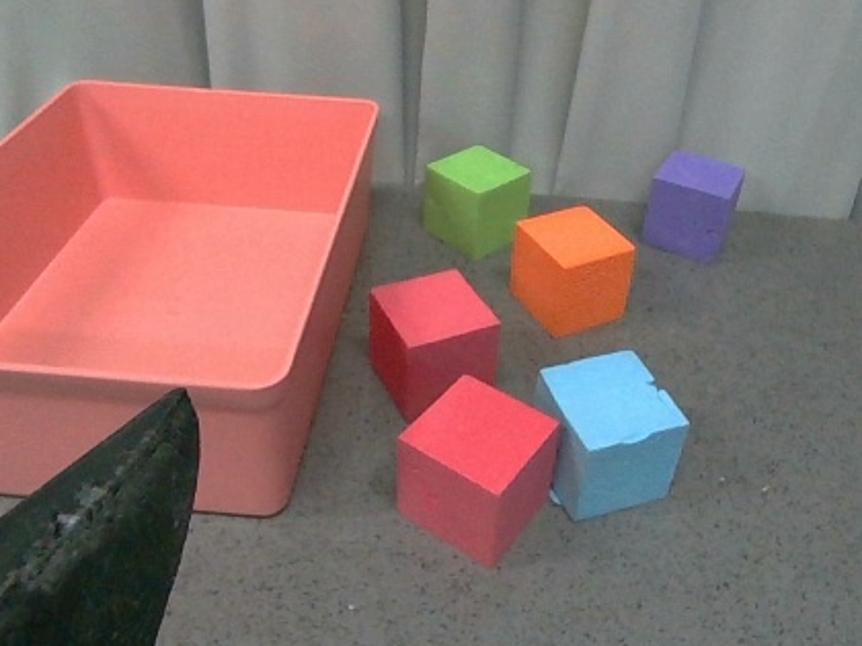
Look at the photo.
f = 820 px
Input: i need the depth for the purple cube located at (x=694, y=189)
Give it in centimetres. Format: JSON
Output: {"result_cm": 63.0}
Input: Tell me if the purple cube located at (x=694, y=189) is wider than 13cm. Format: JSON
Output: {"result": false}
